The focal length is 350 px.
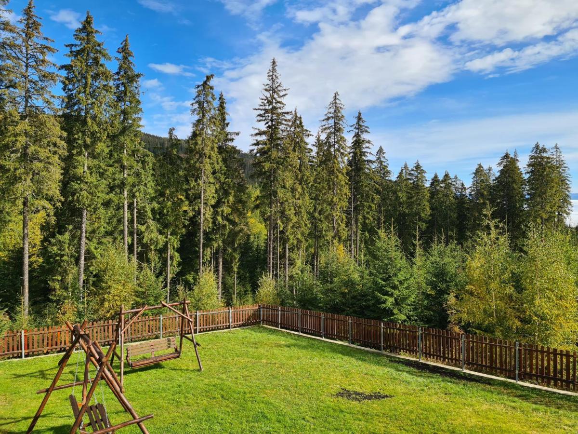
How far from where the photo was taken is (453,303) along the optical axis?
1683 centimetres

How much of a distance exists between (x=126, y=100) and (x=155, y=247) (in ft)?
40.8

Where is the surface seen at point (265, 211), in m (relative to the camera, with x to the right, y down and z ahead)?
(-2.04, -0.44, 30.48)

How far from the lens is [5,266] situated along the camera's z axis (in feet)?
103

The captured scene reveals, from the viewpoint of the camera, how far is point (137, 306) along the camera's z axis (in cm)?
2053

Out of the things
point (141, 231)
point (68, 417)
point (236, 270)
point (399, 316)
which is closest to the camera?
point (68, 417)

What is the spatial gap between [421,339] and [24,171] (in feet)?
70.0

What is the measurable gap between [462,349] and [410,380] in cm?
280

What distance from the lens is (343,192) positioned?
1369 inches

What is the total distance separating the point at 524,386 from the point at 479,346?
179cm

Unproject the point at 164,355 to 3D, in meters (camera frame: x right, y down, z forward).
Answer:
(-4.37, 4.86, 12.26)

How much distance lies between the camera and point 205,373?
1196 centimetres

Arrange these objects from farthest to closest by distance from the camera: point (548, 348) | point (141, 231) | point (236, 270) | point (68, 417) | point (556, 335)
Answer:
point (236, 270)
point (141, 231)
point (556, 335)
point (548, 348)
point (68, 417)

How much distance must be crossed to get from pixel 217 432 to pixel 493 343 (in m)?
9.74

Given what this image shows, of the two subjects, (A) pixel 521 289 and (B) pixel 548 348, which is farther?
(A) pixel 521 289

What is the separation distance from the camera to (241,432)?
7.85m

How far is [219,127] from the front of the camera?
101 ft

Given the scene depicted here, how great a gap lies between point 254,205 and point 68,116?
1618 centimetres

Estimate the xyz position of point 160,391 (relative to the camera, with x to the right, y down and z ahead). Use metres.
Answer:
(-3.77, 5.13, 10.27)

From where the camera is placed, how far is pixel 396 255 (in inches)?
678

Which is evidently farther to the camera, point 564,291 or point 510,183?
point 510,183

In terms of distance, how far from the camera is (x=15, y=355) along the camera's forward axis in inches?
557

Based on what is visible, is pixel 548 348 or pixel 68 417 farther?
pixel 548 348
